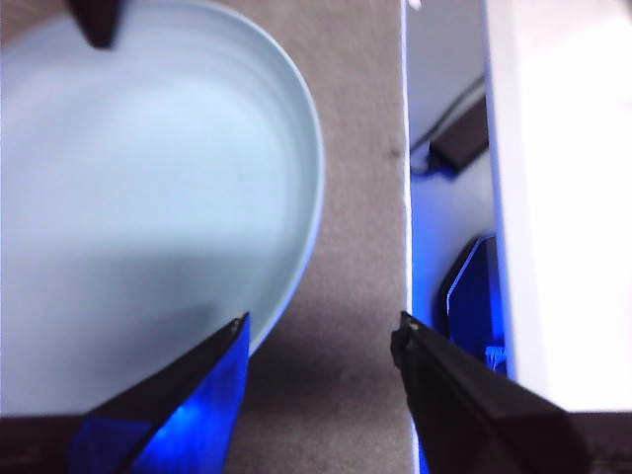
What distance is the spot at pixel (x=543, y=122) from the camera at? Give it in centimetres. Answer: 25.4
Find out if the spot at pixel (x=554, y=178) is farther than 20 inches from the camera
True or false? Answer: false
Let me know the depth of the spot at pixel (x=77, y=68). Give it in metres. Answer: 0.244
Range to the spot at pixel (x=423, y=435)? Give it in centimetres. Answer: 10.9
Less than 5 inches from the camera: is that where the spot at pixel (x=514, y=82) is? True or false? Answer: false
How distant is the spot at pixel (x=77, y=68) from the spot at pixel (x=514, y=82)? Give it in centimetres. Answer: 24.6
